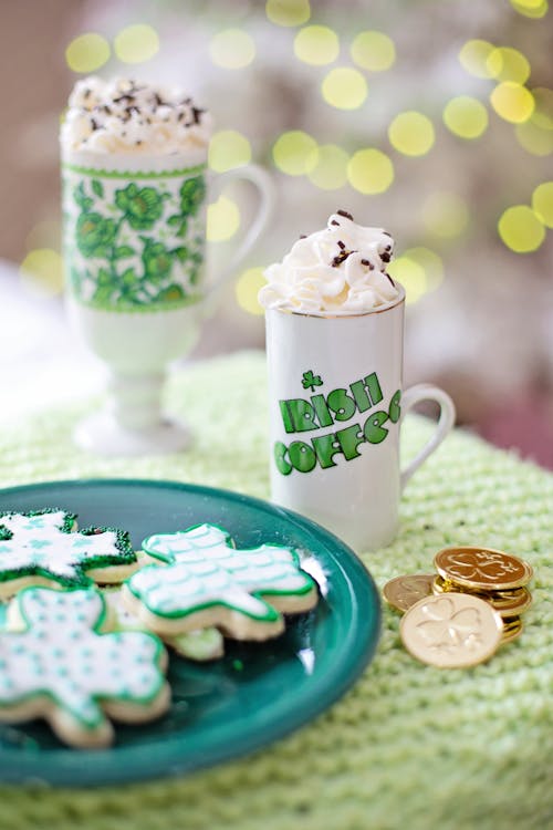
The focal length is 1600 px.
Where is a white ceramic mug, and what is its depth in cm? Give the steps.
Pixel: (343, 418)
Endpoints: (334, 317), (356, 549)
Span in the image = sqrt((356 - 334)^2 + (549 - 317)^2) = 233 px
True span: about 9.7 cm
Depth = focal length * true span / span in the image = 1600 * 9.7 / 233 = 66.6 cm
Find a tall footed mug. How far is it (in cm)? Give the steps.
Pixel: (141, 265)
Endpoints: (134, 454), (144, 89)
Span in the image = sqrt((144 - 134)^2 + (454 - 89)^2) = 365 px
True span: about 17.5 cm
Depth = focal length * true span / span in the image = 1600 * 17.5 / 365 = 76.7 cm
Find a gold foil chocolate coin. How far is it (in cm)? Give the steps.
Pixel: (451, 631)
Endpoints: (399, 630), (502, 631)
Span in the image = sqrt((502 - 399)^2 + (631 - 630)^2) = 103 px
True span: about 3.9 cm
Depth = focal length * true span / span in the image = 1600 * 3.9 / 103 = 60.6 cm
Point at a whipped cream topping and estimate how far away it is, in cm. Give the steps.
Pixel: (132, 118)
Endpoints: (65, 114), (210, 124)
Span in the image = sqrt((210 - 65)^2 + (124 - 114)^2) = 145 px
True span: about 6.7 cm
Depth = focal length * true span / span in the image = 1600 * 6.7 / 145 = 73.9 cm
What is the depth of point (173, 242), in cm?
75.9
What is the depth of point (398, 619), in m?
0.621
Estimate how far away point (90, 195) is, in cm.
74.3
